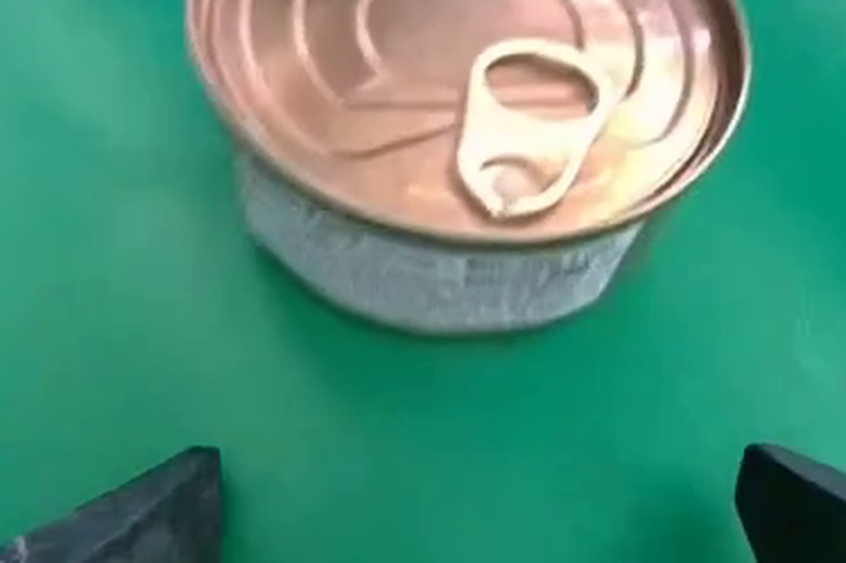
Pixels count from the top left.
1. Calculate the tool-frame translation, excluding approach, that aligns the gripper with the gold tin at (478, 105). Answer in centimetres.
0.5 centimetres to the left; 5.4 centimetres up.
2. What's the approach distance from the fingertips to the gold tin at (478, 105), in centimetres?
0.7 centimetres.
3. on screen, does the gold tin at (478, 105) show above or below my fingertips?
Above.
